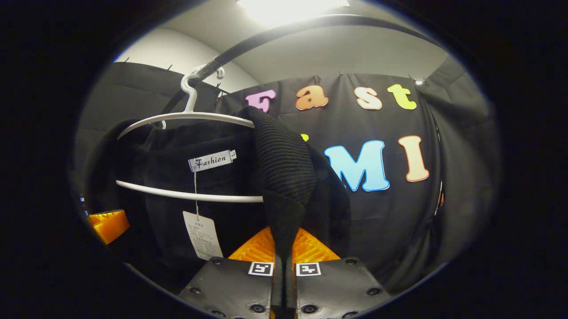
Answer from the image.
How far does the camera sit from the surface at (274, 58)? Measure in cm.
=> around 177.1 cm
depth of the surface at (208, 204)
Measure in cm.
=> around 13.9 cm
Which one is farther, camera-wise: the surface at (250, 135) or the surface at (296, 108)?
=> the surface at (296, 108)
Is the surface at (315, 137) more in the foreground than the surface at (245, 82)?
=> yes
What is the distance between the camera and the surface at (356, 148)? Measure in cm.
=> around 71.8 cm
